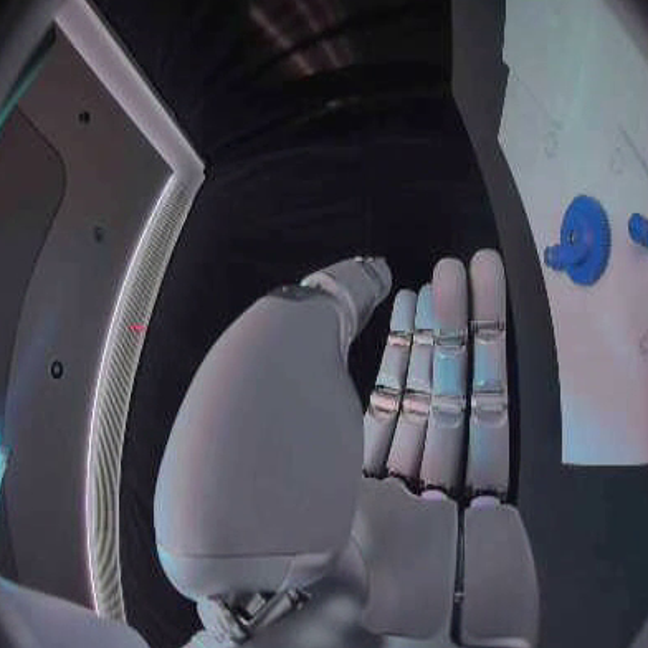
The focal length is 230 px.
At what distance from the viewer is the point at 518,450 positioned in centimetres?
22.9

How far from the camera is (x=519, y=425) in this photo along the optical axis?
0.776 feet

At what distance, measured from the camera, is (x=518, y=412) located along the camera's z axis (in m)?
0.247

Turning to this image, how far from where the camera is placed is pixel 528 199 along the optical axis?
212 millimetres

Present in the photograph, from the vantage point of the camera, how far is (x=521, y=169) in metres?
0.218
